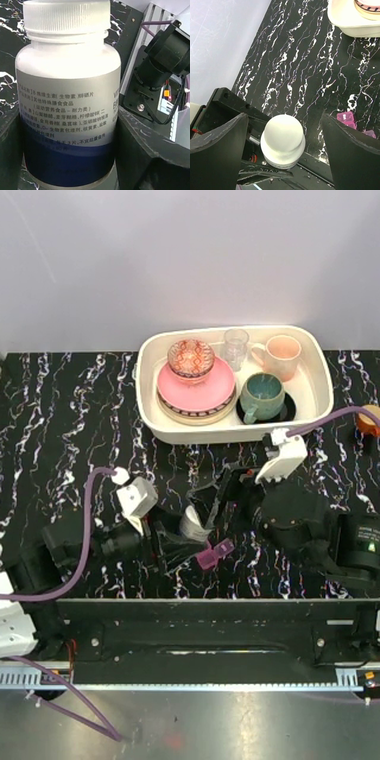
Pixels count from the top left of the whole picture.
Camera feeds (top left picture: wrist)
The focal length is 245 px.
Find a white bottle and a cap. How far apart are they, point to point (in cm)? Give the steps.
White bottle: at (67, 101), depth ≈ 10.0 cm
Cap: at (66, 20), depth ≈ 9.3 cm
Offset across the image ≈ 3.2 cm
Depth offset = 10.0 - 9.3 = 0.7 cm
Total distance = √(offset across the image² + depth offset²) = √(3.2² + 0.7²) = 3.3 cm
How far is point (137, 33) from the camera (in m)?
0.636
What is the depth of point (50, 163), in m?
0.111
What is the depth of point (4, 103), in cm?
40.9
